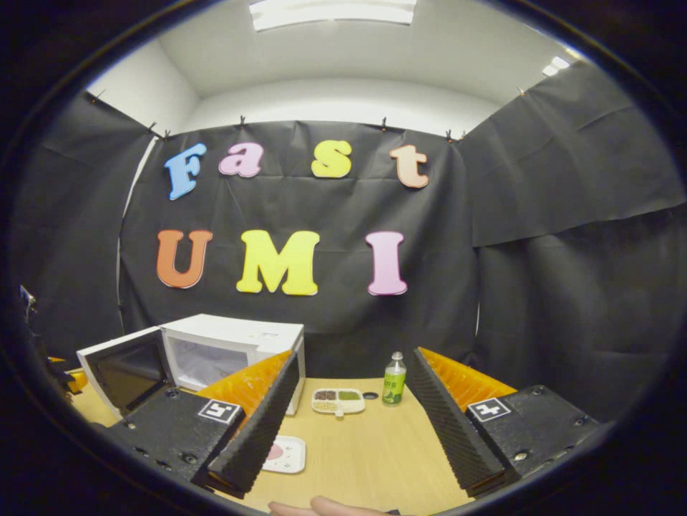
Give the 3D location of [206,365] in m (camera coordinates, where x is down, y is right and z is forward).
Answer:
(0.424, -0.486, 0.623)

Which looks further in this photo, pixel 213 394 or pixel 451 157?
pixel 451 157

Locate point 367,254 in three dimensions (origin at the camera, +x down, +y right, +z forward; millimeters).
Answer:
(-18, 97, 927)

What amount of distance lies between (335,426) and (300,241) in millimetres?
765

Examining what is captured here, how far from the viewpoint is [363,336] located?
873 millimetres

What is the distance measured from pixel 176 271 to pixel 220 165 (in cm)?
60.5

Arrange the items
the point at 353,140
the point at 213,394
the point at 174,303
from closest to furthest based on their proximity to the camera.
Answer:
the point at 213,394 < the point at 174,303 < the point at 353,140

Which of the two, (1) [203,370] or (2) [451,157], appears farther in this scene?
(2) [451,157]

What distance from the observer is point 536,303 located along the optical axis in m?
0.563

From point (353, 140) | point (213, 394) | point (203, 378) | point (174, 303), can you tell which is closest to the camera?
point (213, 394)

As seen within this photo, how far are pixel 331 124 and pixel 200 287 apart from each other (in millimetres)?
1113

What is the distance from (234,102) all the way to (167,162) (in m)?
1.065

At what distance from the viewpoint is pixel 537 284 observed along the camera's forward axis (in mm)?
568

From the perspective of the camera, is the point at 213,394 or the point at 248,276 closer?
the point at 213,394

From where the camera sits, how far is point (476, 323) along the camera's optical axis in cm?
87.5

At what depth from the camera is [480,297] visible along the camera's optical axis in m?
0.867

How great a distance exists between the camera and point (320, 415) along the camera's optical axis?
50.1 cm

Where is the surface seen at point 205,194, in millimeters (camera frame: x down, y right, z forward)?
(-340, -650, 903)

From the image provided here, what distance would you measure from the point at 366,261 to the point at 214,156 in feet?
3.132

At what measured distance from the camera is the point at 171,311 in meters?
0.796

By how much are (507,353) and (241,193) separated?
1352 millimetres

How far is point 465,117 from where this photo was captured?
1506mm

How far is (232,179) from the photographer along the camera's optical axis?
94.7 centimetres
